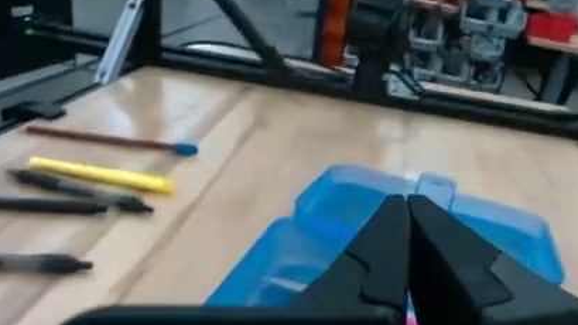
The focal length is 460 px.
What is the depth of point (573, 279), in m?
0.405
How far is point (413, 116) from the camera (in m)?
0.716
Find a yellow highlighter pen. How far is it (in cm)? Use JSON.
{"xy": [129, 180], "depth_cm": 41.5}
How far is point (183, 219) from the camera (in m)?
0.390
